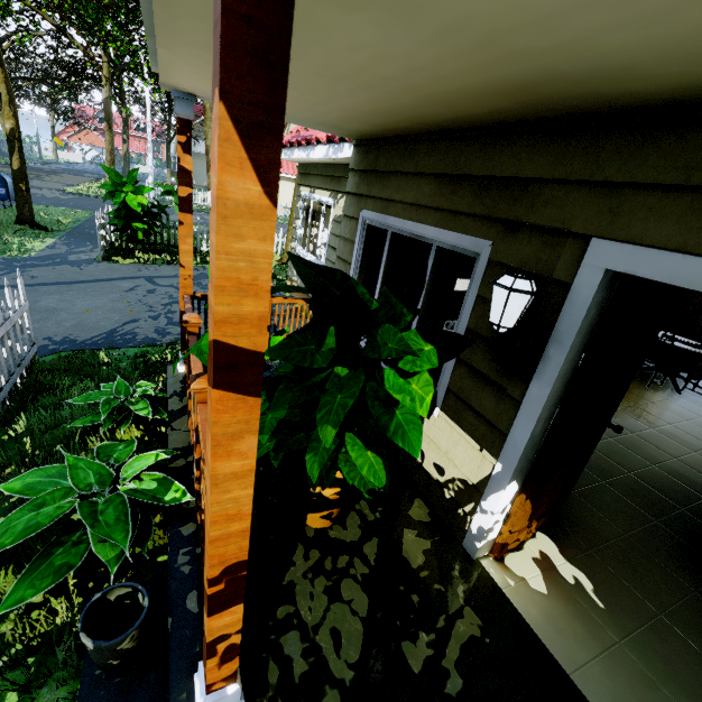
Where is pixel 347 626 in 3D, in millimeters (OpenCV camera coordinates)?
(-23, 1570, 2042)

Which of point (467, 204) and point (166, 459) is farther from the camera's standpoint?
point (166, 459)

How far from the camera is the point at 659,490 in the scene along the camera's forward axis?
3.73 meters

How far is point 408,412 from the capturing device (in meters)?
1.51

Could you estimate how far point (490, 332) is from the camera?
2420mm

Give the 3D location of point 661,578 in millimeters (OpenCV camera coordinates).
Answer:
(2354, 1724, 2727)

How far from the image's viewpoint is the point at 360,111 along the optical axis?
104 inches

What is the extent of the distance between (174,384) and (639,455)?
5483mm

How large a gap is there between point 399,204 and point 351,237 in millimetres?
977

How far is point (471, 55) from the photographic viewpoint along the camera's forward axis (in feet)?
4.56

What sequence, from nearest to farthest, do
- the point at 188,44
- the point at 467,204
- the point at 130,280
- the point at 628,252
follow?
the point at 628,252
the point at 188,44
the point at 467,204
the point at 130,280

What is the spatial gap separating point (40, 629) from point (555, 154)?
405cm

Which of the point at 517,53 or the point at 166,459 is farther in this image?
the point at 166,459

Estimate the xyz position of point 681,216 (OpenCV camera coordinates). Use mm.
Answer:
(1387, -563, 1514)

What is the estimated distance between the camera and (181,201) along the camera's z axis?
353cm

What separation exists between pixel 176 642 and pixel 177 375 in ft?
9.30

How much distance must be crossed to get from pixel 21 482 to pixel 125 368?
2.55 m

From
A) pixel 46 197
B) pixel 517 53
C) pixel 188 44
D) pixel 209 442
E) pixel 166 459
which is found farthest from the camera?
pixel 46 197

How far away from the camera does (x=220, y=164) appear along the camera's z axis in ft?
2.38

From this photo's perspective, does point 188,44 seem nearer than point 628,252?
No

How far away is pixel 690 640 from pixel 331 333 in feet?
10.2

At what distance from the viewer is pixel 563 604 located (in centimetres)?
239

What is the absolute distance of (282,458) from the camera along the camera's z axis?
2.16 m
